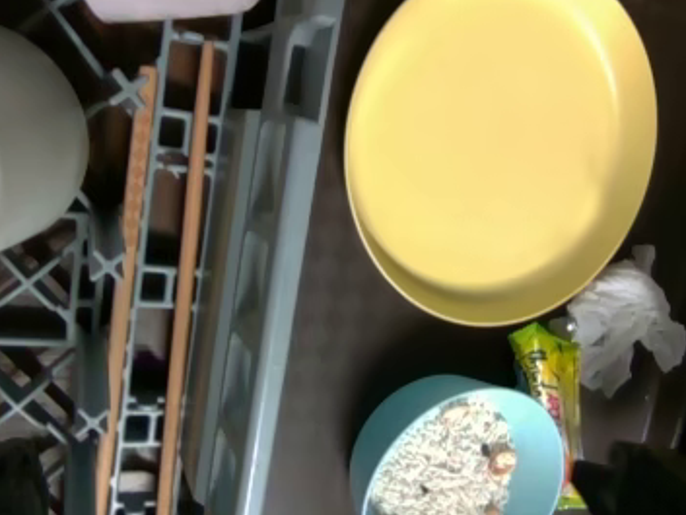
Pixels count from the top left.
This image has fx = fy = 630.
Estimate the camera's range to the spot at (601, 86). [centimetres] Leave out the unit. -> 34.4
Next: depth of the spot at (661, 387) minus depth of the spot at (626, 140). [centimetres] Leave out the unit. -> 6.9
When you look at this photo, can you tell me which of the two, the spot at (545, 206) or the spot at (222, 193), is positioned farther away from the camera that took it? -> spot at (545, 206)
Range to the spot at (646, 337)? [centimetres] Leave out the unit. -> 37.5
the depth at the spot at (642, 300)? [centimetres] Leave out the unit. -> 36.4
